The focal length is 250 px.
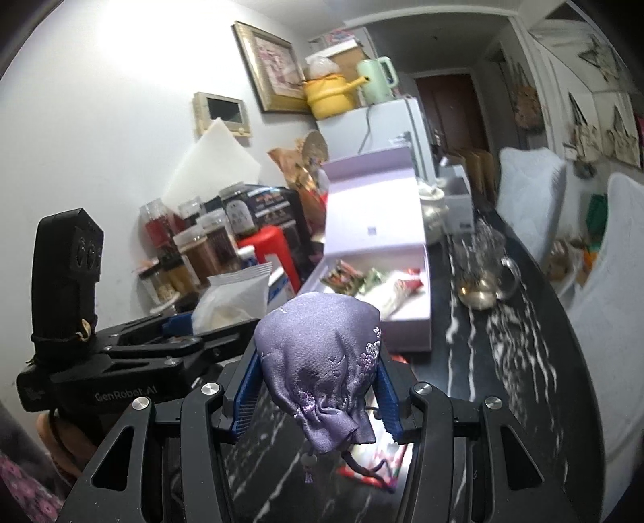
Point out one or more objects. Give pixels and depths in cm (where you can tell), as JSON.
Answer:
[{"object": "purple embroidered cloth pouch", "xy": [322, 358], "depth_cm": 9.2}, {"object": "glass teapot", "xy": [483, 274]}]

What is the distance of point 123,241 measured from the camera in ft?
1.33

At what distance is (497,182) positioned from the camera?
3.263 ft

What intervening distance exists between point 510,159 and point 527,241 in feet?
1.20

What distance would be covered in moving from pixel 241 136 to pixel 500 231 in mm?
837

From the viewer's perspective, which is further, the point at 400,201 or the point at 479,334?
the point at 400,201

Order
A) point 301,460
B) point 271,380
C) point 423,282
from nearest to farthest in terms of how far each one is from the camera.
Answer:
point 271,380 < point 301,460 < point 423,282

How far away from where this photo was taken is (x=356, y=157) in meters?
0.55

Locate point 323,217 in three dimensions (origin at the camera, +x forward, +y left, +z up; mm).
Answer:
(621, -18, 146)

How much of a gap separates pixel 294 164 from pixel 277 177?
41.2 centimetres

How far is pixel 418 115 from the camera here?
885 millimetres

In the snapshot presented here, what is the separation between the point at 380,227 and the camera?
511 millimetres

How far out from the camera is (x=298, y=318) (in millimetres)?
109

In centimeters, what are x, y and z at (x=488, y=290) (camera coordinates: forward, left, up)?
(31.4, -26.4, -2.4)

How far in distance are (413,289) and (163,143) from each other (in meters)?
0.67

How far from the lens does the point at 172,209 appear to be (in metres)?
0.50

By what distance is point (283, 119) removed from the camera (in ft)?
3.16
